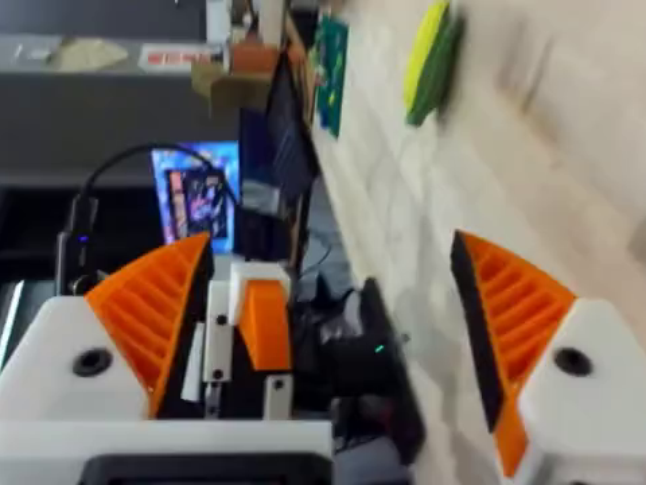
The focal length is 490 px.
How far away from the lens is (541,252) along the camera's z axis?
27.6 centimetres

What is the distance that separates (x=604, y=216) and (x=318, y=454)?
0.634 feet

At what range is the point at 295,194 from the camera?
47.32 inches

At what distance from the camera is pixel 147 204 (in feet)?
10.14

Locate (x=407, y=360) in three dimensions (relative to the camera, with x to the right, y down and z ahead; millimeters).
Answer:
(84, 117, 492)

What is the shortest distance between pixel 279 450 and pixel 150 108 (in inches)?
105.19

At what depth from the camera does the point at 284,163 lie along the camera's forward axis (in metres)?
1.29

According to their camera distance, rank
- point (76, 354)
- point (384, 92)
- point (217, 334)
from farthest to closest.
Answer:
point (384, 92) > point (217, 334) > point (76, 354)

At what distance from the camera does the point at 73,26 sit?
8.439 ft

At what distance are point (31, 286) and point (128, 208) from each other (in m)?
0.83

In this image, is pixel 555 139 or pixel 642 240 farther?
pixel 555 139

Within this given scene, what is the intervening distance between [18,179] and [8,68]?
592 mm

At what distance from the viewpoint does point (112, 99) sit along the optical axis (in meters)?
2.47

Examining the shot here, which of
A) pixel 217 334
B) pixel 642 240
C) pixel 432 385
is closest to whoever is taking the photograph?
pixel 642 240

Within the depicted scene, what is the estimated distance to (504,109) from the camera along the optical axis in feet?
1.00

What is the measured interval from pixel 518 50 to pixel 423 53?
0.284 ft

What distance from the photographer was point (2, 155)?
258.2cm

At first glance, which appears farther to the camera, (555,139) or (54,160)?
(54,160)

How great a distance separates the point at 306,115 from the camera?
1064 millimetres

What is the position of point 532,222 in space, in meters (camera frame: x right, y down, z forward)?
(0.121, -0.011, 0.283)

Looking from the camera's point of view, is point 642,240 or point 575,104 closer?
point 642,240

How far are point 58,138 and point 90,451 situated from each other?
2.86 meters

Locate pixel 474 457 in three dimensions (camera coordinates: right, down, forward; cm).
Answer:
(11.0, 15.6, 35.9)
